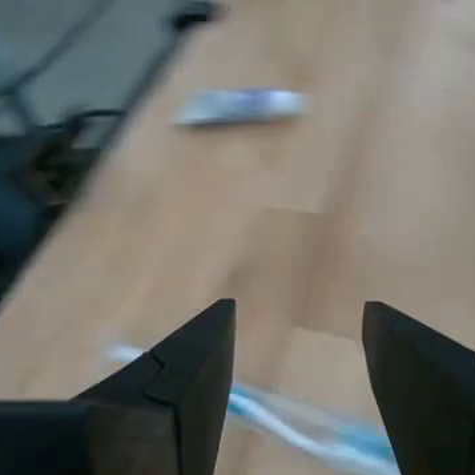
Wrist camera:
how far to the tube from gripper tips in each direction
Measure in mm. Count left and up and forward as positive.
+30, +36, +252
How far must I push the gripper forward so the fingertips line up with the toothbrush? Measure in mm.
68
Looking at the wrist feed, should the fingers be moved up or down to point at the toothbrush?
down
